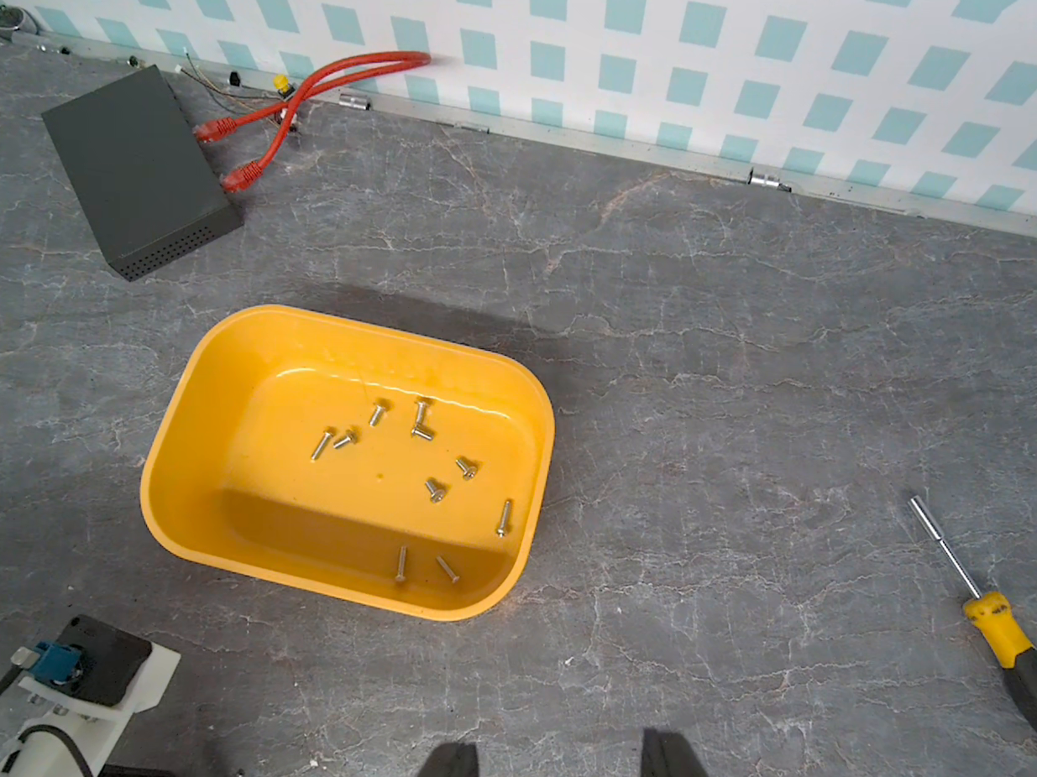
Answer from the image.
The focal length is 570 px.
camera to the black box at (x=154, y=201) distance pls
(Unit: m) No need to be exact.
About 0.45 m.

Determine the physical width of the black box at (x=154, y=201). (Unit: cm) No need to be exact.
10 cm or so.

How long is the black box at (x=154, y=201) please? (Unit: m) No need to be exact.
I make the black box at (x=154, y=201) about 0.16 m.

